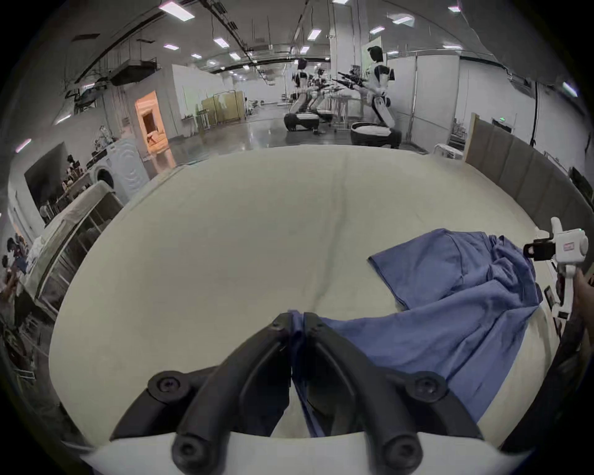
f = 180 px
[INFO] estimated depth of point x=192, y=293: 0.8 ft
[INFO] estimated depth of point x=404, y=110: 7.6 ft
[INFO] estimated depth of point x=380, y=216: 1.2 ft
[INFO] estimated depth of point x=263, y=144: 8.7 ft
